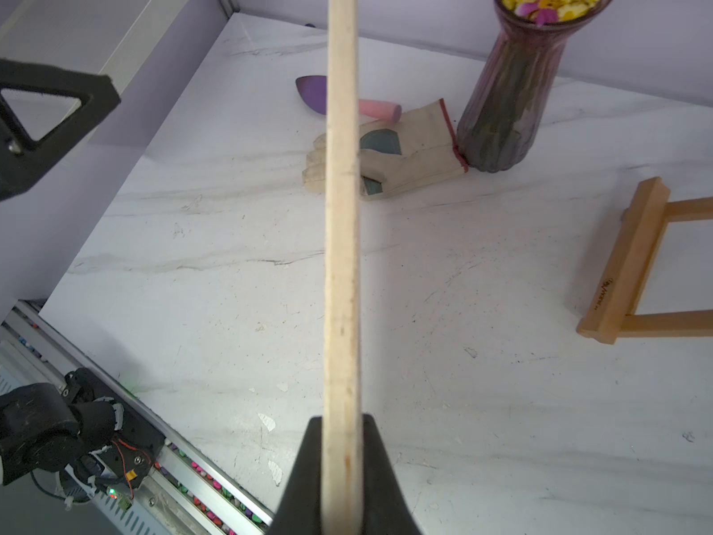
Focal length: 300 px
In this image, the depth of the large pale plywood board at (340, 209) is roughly 7 cm.
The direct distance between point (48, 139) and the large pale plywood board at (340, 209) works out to 20 cm.
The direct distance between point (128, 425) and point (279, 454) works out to 24 cm.
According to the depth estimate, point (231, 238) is 49 cm from the camera.
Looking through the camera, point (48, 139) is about 16 cm away.
